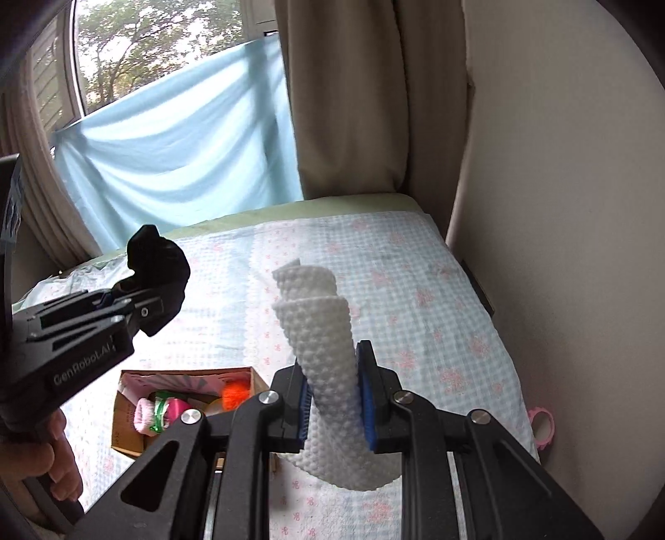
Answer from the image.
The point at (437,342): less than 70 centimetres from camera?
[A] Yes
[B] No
A
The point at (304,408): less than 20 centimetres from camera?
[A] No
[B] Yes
B
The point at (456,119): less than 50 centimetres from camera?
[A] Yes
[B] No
B
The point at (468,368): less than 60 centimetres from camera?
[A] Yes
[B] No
A
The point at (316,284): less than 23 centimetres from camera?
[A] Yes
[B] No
A
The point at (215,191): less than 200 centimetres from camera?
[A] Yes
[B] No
A
